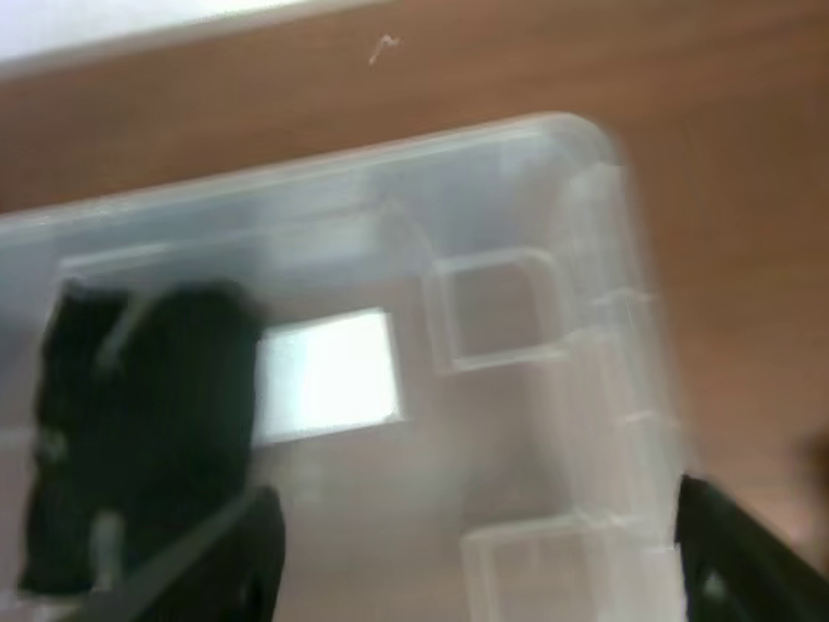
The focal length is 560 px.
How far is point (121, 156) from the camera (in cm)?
44.4
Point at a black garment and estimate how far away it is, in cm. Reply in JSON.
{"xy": [145, 391], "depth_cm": 31.7}
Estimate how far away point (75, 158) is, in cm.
44.8
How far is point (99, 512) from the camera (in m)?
0.310
